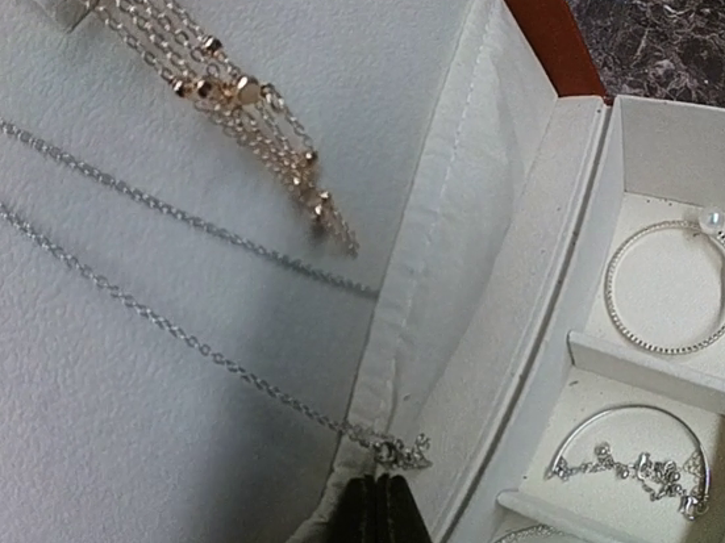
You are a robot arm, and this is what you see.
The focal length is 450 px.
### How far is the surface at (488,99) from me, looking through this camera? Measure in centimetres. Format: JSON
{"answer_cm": 12.8}

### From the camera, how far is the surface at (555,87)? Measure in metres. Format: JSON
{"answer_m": 0.146}

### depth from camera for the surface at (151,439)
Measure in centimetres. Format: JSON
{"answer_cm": 8.2}

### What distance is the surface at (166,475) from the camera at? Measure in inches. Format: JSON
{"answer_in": 3.3}

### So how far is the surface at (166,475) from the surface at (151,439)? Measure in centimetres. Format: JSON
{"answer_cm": 1.0}

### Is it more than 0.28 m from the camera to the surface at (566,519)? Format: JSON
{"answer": false}

